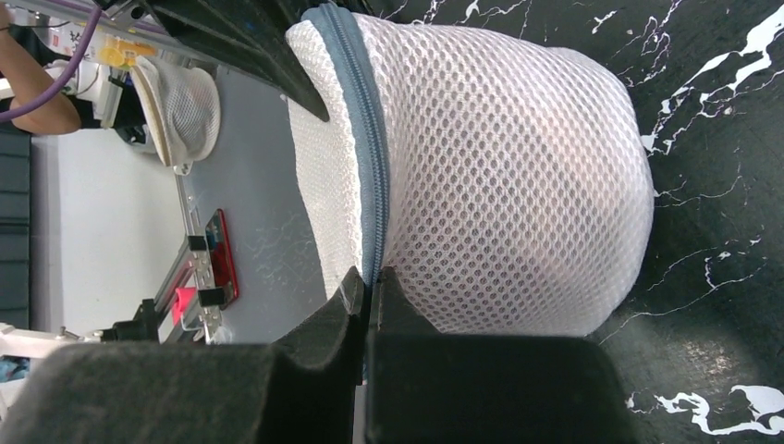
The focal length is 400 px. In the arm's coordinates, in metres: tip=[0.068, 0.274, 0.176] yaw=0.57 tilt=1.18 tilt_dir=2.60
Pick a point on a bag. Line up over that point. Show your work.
Bag: at (499, 176)
Going straight down, the gripper lands at: (560, 268)
Offset right in the image ≈ 0.042 m, ignoring height (the point only appears left of the landing spot because of the viewpoint)
Offset up in the image ≈ 0.034 m
Image right, in the arm's axes = (cos(yaw), sin(yaw)) = (cos(0.57), sin(0.57)) = (0.842, 0.540)
Image up, in the arm's axes = (-sin(yaw), cos(yaw)) = (-0.540, 0.842)
Move = offset right × image right + offset up × image up = 0.042 × (0.842, 0.540) + 0.034 × (-0.540, 0.842) = (0.017, 0.051) m
Goal = tip + move = (0.068, 0.274) + (0.017, 0.051) = (0.085, 0.325) m
Length of the move = √(0.017² + 0.051²) = 0.054 m
Lined up before the move (within 0.02 m)? 0.054 ≥ 0.02, so no
